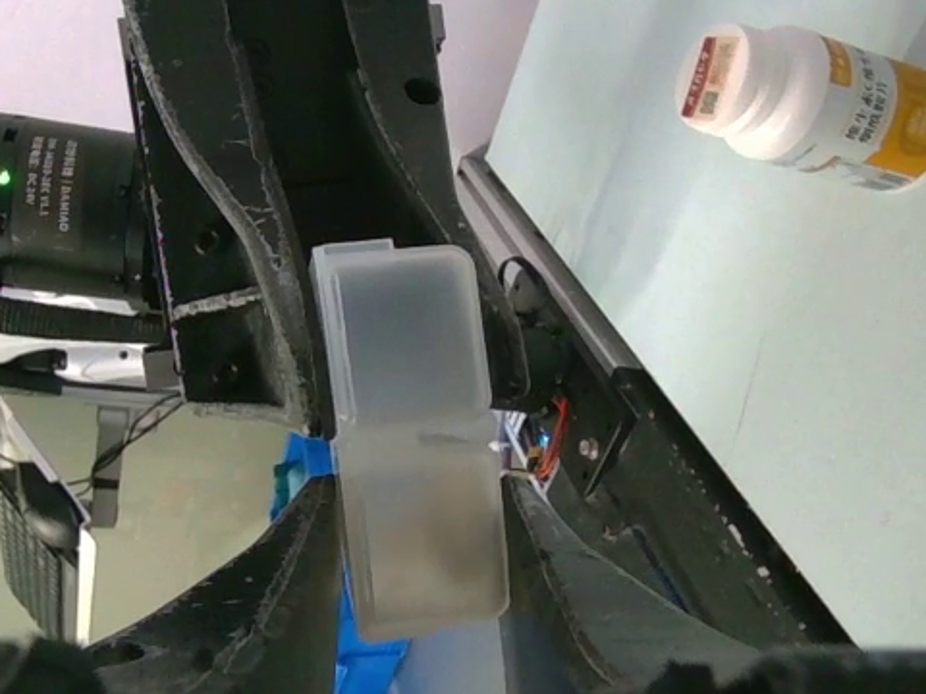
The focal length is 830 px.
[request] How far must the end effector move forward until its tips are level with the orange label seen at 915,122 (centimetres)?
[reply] That'd be 19.9 cm.
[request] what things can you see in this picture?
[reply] there's a translucent plastic case, a white bottle with an orange label, black robot parts, some wires, something bright blue and a pale tabletop.
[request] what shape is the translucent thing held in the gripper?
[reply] it's a long rectangular shape with rounded corners.
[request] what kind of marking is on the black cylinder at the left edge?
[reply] small light-colored printed text
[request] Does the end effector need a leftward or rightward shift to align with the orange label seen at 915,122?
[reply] It's right for the orange label seen at 915,122.
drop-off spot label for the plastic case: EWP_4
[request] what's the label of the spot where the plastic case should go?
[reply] the plastic case should go to EWP_4.
